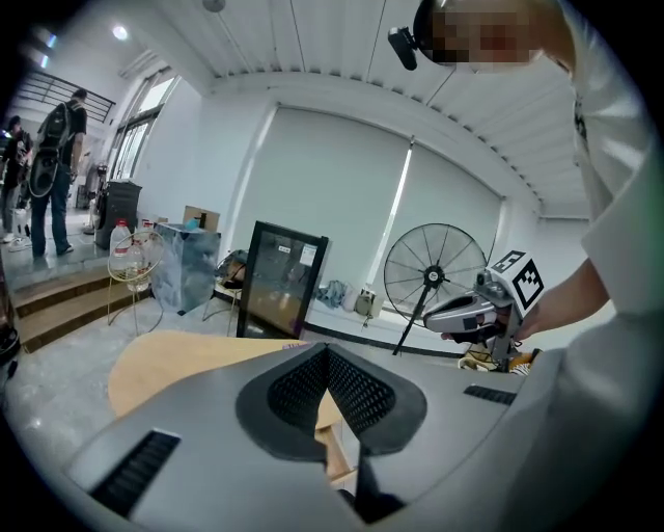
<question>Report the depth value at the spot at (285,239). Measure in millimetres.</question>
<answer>Looks like 771 mm.</answer>
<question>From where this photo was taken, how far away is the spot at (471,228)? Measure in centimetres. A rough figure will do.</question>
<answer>It's roughly 167 cm from the lens.</answer>
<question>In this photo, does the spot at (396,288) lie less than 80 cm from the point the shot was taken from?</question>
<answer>No.</answer>
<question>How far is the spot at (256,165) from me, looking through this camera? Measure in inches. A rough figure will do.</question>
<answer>The spot at (256,165) sits about 62 in away.</answer>
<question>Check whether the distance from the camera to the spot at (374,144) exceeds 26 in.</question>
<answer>Yes.</answer>
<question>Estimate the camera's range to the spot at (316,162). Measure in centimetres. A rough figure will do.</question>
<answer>158 cm.</answer>
